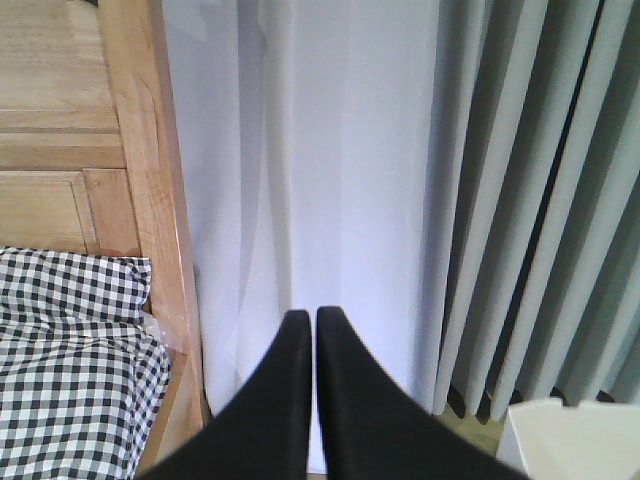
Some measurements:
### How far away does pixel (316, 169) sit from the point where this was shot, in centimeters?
Around 80.2 cm.

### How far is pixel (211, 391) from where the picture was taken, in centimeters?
Somewhere near 93.2 cm.

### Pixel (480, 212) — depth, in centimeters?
Around 94.4 cm.

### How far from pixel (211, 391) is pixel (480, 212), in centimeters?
About 60.8 cm.

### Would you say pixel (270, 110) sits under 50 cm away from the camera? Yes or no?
no

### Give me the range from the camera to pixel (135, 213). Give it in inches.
29.2 in or so.

